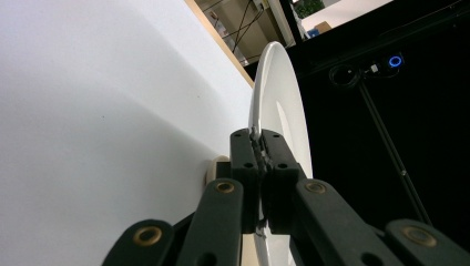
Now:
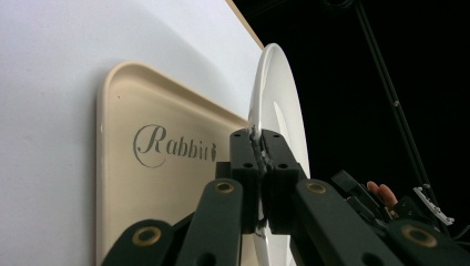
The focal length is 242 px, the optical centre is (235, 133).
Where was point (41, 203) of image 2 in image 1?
hidden
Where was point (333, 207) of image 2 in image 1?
on the gripper
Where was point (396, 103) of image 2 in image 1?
[403, 173]
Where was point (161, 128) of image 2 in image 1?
hidden
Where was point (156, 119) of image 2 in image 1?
hidden
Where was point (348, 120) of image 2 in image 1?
[359, 185]
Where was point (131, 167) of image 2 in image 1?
hidden
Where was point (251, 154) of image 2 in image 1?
on the gripper
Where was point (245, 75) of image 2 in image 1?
hidden
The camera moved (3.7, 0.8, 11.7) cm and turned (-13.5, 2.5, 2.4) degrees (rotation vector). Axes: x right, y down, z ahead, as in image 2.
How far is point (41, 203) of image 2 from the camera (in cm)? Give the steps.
In image 1: hidden, so can't triangulate
Depth by eye ≈ 10.2 cm
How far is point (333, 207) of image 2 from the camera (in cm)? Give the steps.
In image 1: it moves with the camera, so can't triangulate
Depth by eye ≈ 6.3 cm
